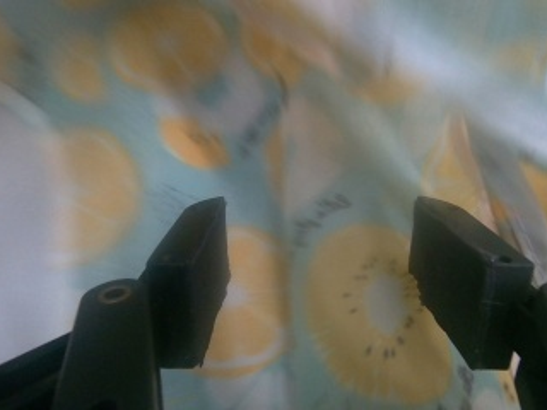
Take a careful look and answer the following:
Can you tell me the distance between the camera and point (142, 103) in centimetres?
14.0

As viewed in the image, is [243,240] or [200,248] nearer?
[200,248]

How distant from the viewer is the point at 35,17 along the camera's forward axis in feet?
0.478

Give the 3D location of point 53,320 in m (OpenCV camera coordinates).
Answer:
(-0.068, 0.036, 0.117)

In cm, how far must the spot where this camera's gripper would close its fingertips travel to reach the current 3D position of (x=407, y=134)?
5.8

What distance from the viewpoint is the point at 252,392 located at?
115mm

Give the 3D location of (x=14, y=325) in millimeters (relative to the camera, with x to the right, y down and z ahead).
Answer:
(-79, 37, 115)

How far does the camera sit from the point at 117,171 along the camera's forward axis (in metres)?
0.132

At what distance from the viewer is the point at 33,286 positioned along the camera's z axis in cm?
11.9

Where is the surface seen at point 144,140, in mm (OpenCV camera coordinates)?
(-47, -23, 136)

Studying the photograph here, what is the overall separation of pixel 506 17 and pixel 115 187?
0.566 feet

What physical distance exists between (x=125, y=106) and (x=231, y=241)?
0.067 meters

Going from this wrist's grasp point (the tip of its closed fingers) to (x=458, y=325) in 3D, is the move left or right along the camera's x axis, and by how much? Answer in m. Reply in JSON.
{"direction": "right", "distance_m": 0.027}

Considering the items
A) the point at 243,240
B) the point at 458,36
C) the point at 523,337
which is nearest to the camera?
the point at 523,337

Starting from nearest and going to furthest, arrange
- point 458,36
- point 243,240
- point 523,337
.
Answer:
point 523,337, point 243,240, point 458,36

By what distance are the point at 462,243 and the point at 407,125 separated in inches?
3.00

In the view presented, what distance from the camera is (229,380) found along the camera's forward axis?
0.331 ft

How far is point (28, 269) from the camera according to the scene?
0.120 m

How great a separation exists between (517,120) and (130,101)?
15.0 centimetres

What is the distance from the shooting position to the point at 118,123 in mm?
137

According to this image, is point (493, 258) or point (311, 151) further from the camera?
point (311, 151)

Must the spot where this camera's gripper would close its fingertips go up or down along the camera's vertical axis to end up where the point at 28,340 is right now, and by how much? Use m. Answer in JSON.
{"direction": "down", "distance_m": 0.035}

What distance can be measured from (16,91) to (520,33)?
202mm

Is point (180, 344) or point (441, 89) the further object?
point (441, 89)

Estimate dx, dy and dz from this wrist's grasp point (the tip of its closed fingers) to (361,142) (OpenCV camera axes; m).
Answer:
(0.020, -0.029, 0.024)

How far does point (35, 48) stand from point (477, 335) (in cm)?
17.1

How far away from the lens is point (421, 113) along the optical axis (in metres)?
0.143
